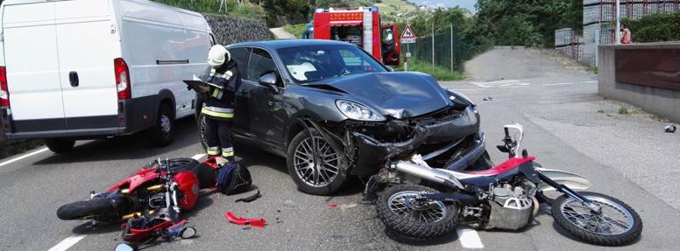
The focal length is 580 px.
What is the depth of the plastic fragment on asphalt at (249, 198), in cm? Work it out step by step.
Edges: (235, 202), (259, 189)
Real size ~ 28.7 cm
Size in pixels = sqrt((259 - 235)**2 + (202 - 189)**2) = 27 px
Distance = focal length * real size / size in pixels = 580 * 28.7 / 27 = 616.5 cm
